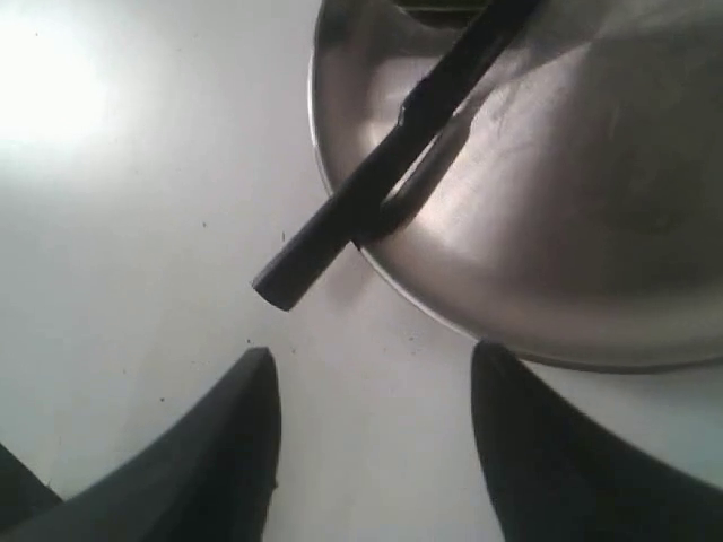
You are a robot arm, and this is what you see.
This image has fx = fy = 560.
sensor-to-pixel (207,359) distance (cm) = 31
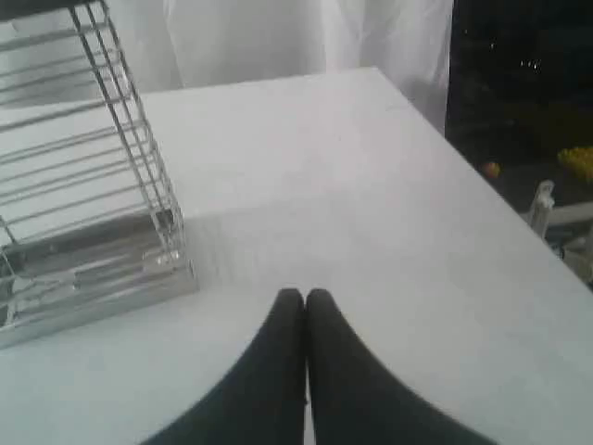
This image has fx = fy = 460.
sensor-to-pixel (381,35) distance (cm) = 72
